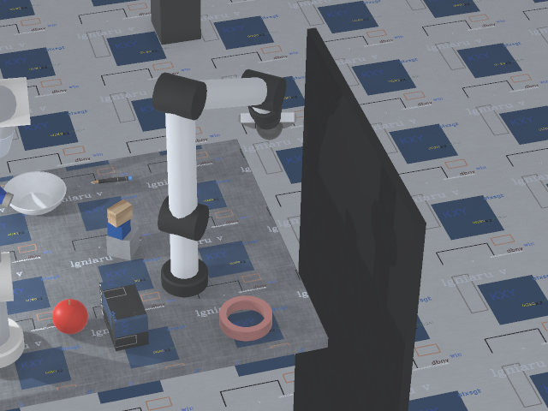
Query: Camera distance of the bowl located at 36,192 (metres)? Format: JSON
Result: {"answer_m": 3.59}
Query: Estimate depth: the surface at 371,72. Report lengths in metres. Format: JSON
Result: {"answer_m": 5.59}
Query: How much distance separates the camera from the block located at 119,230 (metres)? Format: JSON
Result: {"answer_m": 3.39}
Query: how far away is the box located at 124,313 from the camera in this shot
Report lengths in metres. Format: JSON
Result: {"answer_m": 3.21}
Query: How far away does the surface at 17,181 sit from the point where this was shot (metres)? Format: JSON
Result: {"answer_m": 3.58}
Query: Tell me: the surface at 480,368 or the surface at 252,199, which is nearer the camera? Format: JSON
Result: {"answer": "surface at 252,199"}
